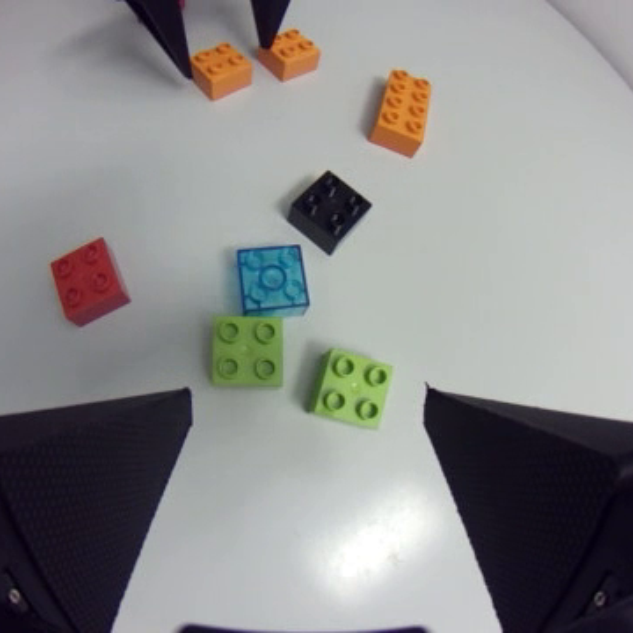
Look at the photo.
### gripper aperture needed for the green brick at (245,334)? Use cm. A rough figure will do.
3

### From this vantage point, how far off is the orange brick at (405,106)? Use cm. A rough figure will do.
24

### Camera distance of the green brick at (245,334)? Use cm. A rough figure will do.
17

